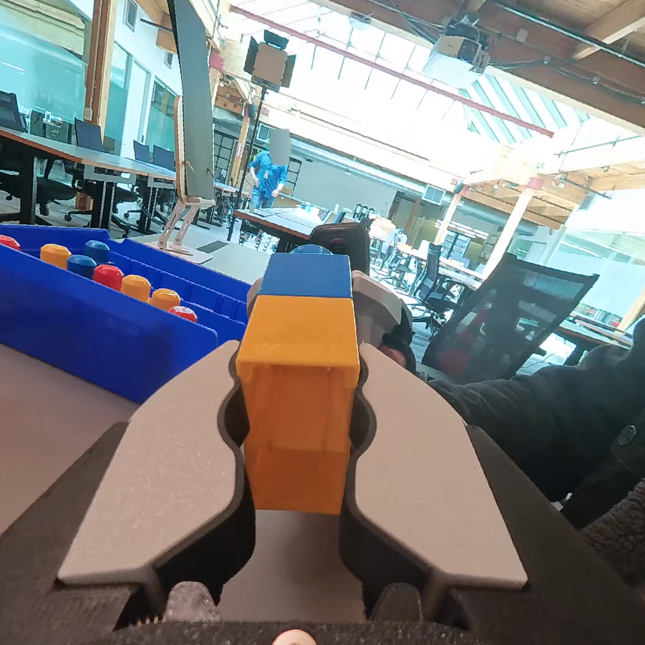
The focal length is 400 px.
**How far back from the lens is the orange two-stud block located at (296, 418)?**
About 0.111 m.

**What is the distance between the camera and the blue bin located at (70, 314)?**
About 0.355 m.

**depth from camera for point (494, 52)**
About 4.731 m.

